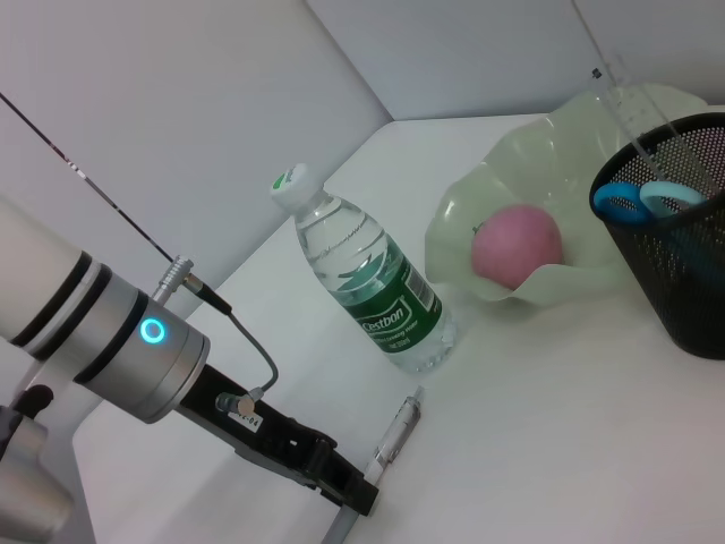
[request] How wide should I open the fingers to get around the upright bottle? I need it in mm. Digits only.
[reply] 60
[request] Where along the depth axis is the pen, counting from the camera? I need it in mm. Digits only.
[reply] 471
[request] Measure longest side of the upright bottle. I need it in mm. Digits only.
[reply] 180
